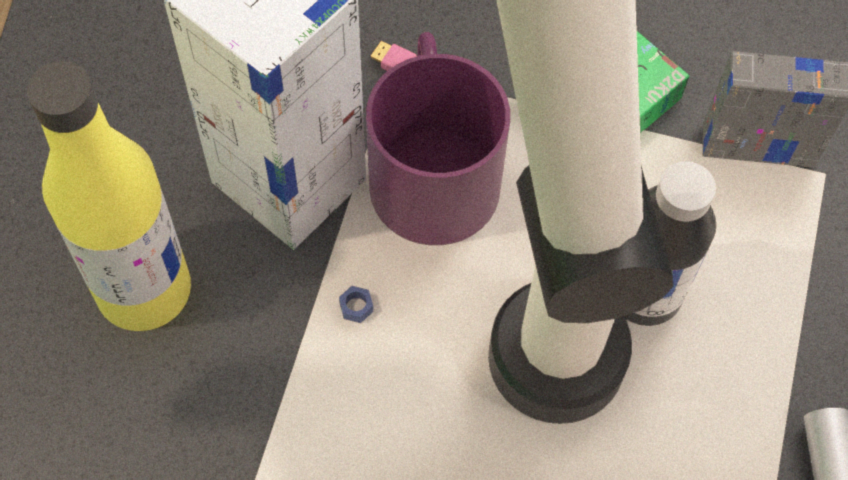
1. Depth to the mug at pixel (436, 136), please. In cm, please. Round it.
89 centimetres.
2. What is the distance between the camera and the box at pixel (775, 109)? In cm, please. Round it.
83 centimetres.
3. What's nearer the camera in this picture, the nut at pixel (351, 295) or the bottle at pixel (107, 204)?
The bottle.
4. How far from the camera would you say the spot at (208, 156) is? In cm, please. Round it.
84 centimetres.
5. what's the real distance the mug at pixel (436, 136) to the spot at (208, 156)
In cm, please. Round it.
15 centimetres.
6. camera to the spot at (670, 441) distance pls
In cm, please. Round it.
80 centimetres.
